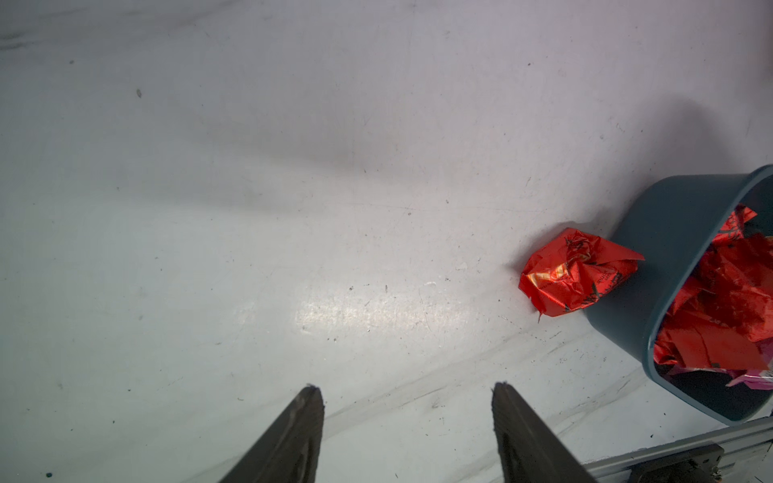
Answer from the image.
Prompt: What's the physical length of the orange foil sachet at x=581, y=265? In cm, please. Round it.
Response: 7

Prompt: What's the z-distance of the orange foil sachet at x=581, y=265 from the camera? In cm, please. Round it.
Response: 20

